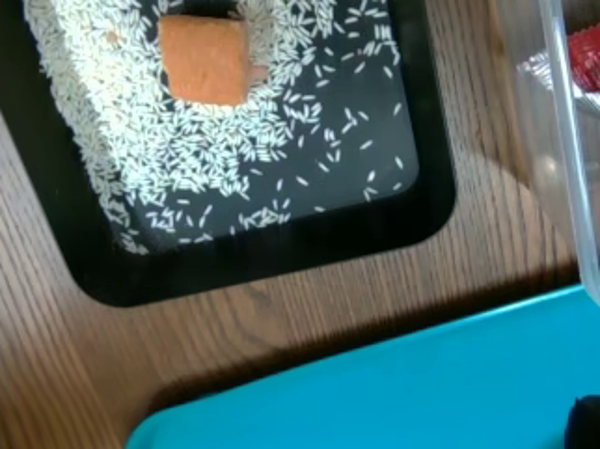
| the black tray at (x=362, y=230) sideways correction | right by 0.042m |
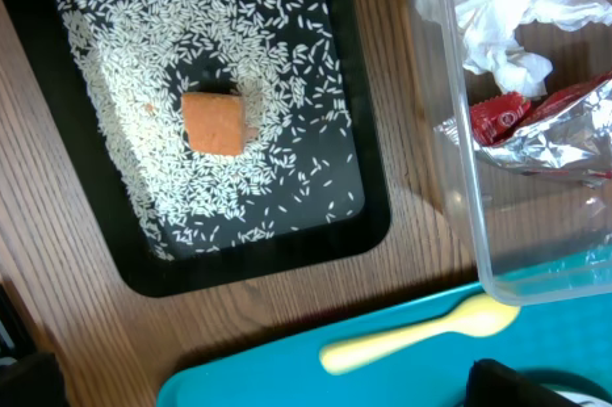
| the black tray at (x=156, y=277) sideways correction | left by 0.080m |
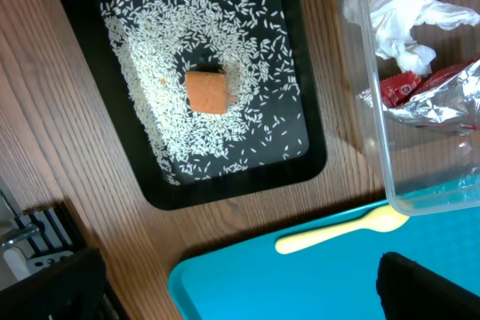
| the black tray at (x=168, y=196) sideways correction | left by 0.080m |
